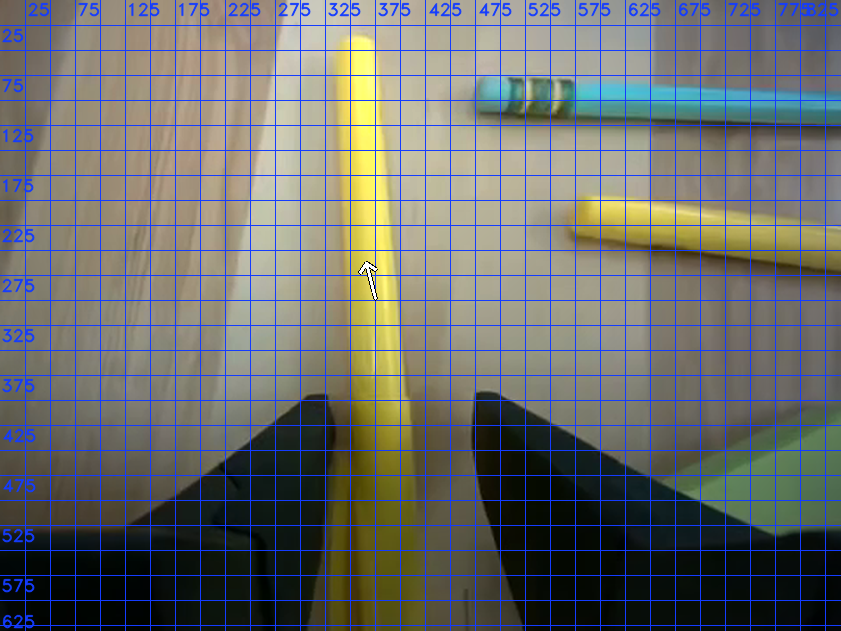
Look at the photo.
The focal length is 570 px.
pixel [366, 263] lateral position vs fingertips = Left 6 mm
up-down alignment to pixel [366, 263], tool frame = Up 28 mm
